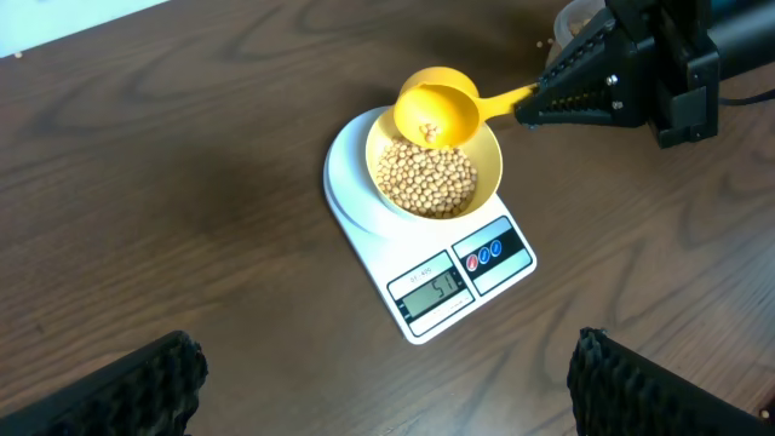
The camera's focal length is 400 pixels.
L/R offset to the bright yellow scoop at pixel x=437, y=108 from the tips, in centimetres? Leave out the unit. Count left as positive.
-3.6

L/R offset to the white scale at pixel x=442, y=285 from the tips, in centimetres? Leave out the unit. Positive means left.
-4.9

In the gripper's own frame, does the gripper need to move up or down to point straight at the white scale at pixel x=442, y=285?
down

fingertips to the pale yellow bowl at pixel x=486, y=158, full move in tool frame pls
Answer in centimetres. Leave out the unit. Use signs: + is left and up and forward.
[-8.8, -3.8, 28.0]

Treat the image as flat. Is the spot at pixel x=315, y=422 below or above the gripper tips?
Below.

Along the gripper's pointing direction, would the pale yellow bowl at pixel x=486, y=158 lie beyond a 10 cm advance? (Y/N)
Y.

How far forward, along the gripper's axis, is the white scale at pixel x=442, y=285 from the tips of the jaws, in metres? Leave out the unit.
0.233

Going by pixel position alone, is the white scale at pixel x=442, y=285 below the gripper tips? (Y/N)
N.

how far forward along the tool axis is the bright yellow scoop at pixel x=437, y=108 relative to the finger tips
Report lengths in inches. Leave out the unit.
9.3

